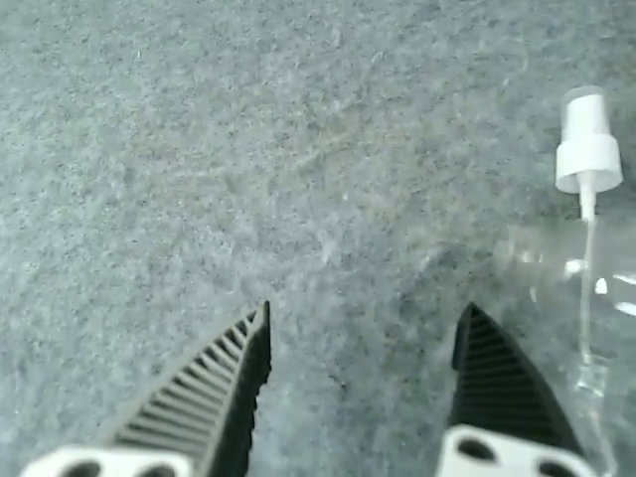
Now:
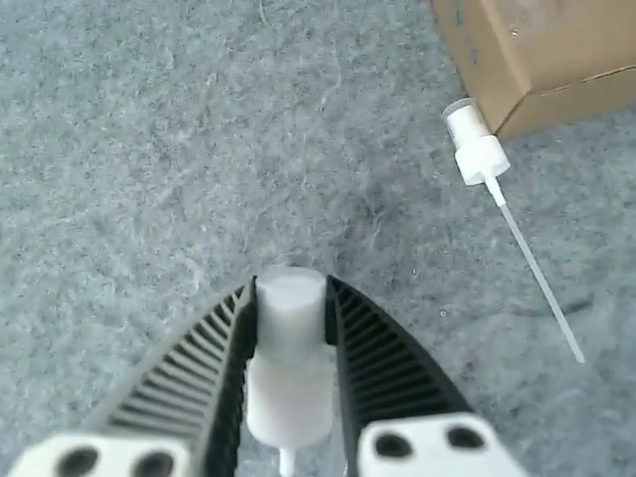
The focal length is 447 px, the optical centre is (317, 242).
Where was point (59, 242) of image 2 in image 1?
[186, 195]
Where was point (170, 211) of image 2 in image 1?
[309, 178]
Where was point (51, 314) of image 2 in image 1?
[160, 264]
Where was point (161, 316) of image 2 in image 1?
[276, 287]
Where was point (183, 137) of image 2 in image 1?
[337, 108]
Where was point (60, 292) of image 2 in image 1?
[174, 244]
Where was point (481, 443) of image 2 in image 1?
on the gripper
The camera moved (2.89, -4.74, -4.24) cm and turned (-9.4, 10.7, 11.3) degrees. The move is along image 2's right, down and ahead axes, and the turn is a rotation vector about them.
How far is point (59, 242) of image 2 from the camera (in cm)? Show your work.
Same point in image 1: (186, 195)
Lens distortion: small
Without the rotation = (186, 195) rotated by (9.4, -10.7, -11.3) degrees = (69, 151)
Shift in y = 151 - 242 = -91 px
Pixels from centre = 151 - 242 = -91 px
Depth = (focal length * move down - pixels from centre * move ahead) / shift = (447 * (-4.74) - (-91) * (-4.24)) / (-91) = (-2118.78 - 385.84) / (-91) = -2504.62 / (-91) = 27.5 cm
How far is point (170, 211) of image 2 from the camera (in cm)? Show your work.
Same point in image 1: (309, 178)
Lens distortion: small
Without the rotation = (309, 178) rotated by (9.4, -10.7, -11.3) degrees = (202, 110)
Shift in y = 110 - 211 = -101 px
Pixels from centre = 110 - 242 = -132 px
Depth = (focal length * move down - pixels from centre * move ahead) / shift = (447 * (-4.74) - (-132) * (-4.24)) / (-101) = (-2118.78 - 559.68) / (-101) = -2678.46 / (-101) = 26.5 cm
